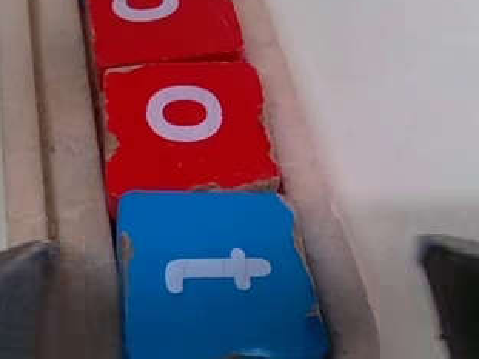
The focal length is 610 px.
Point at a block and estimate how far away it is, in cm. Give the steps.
Position in the image: (219, 298)
Endpoints: (122, 291), (312, 280)
Apparent span = √((312 - 122)² + (291 - 280)²) = 190 px
Real span ≈ 2.9 cm
Depth = focal length · real span / apparent span = 610 · 2.9 / 190 = 9.3 cm
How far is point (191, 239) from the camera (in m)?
0.098
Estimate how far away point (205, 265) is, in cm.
9.6
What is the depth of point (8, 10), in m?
0.140
